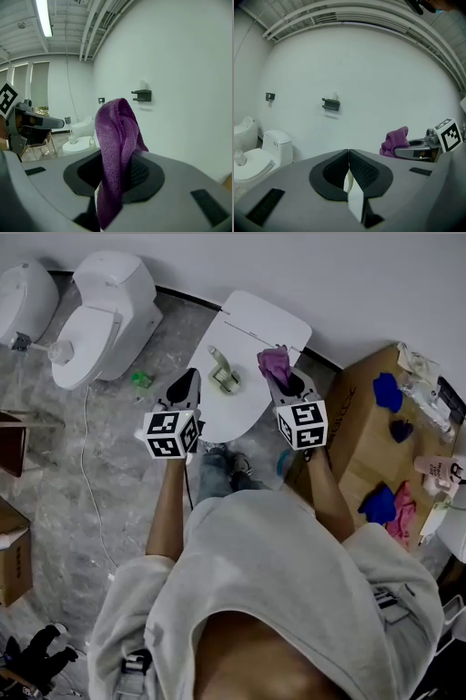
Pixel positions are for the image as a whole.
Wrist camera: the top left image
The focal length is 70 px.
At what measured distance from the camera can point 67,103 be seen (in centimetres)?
195.7

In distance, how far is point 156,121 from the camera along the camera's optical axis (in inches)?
21.19

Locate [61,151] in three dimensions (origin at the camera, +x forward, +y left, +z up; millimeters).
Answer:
(1214, 1118, -731)

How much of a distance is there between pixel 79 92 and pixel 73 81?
389mm

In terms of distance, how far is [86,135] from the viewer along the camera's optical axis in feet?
5.52

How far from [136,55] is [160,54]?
0.27 metres

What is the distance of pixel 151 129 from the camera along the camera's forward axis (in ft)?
1.93

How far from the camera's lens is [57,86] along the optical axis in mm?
1747

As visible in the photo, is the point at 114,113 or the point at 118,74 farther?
the point at 118,74

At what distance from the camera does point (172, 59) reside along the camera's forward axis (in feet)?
1.08

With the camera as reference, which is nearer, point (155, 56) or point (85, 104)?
point (155, 56)

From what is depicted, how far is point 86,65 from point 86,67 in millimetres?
70

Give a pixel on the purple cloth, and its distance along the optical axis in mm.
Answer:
(113, 136), 84 mm

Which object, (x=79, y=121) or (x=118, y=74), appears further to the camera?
(x=79, y=121)

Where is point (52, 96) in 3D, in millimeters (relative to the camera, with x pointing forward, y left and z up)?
(1721, 1871, 550)

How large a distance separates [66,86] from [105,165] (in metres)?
2.48

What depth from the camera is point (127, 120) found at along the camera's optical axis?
0.298 feet

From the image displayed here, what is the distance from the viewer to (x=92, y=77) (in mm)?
2123
